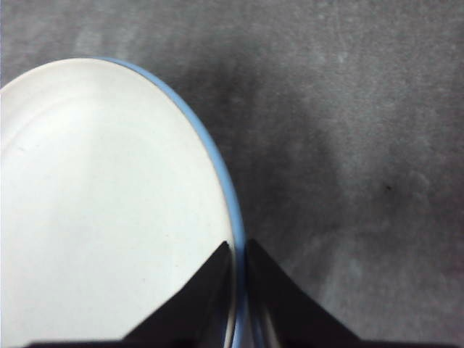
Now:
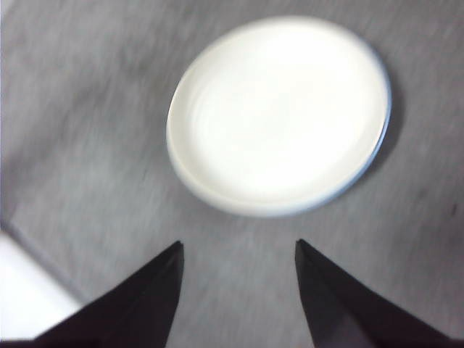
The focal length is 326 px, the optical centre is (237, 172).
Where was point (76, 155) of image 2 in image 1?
out of view
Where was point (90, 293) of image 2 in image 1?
out of view
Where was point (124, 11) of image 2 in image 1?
out of view
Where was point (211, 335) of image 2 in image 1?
out of view
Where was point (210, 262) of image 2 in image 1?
out of view
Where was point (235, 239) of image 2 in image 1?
out of view
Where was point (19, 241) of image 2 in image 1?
out of view
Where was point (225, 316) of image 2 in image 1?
out of view
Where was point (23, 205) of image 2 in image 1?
out of view
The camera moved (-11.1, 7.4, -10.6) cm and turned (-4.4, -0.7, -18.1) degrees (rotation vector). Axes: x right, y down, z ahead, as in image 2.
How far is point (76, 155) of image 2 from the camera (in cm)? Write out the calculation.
Match in image 1: out of view, so can't triangulate
Depth ≈ 42.2 cm
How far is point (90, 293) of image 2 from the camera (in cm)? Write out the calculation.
Match in image 1: out of view, so can't triangulate
Depth ≈ 35.3 cm
